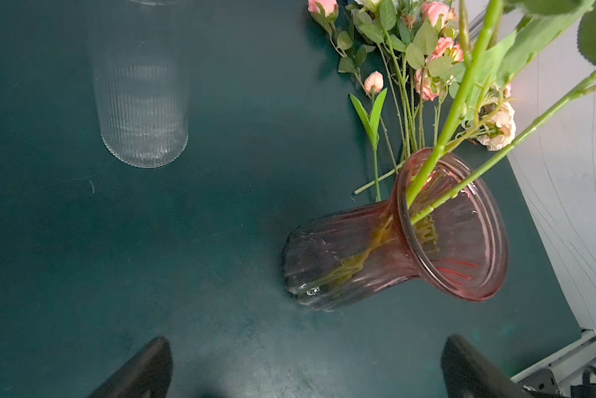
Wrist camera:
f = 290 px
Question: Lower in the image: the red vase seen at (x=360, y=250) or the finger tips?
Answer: The finger tips.

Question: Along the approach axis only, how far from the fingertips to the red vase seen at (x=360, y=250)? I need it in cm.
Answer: 12.5 cm.

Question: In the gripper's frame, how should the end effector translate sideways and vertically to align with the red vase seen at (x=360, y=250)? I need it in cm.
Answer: Right 4.7 cm, down 5.5 cm.

